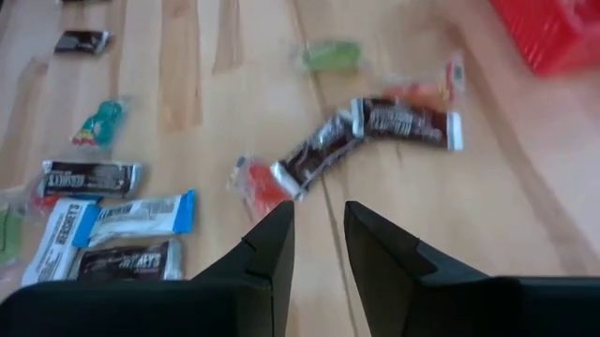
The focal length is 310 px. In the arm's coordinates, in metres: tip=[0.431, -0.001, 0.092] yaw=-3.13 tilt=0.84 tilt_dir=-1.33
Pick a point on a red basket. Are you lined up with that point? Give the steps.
Red basket: at (553, 26)
Where the gripper would land if it went straight down: (352, 259)
Gap right in the picture ≈ 0.129 m
Gap up in the picture ≈ 0.119 m
Picture right, in the arm's axes = (cos(yaw), sin(yaw)) = (cos(-3.13), sin(-3.13)) = (-1.000, -0.012)
Picture up, in the arm's axes = (-sin(yaw), cos(yaw)) = (0.012, -1.000)
Move = gap right × picture right + gap up × picture up = 0.129 × (-1.000, -0.012) + 0.119 × (0.012, -1.000) = (-0.128, -0.121) m
Target = tip + move = (0.431, -0.001) + (-0.128, -0.121) = (0.303, -0.122) m
Distance to move = √((-0.128)² + (-0.121)²) = 0.176 m
Lined up (within 0.02 m)? 0.176 ≥ 0.02, so no
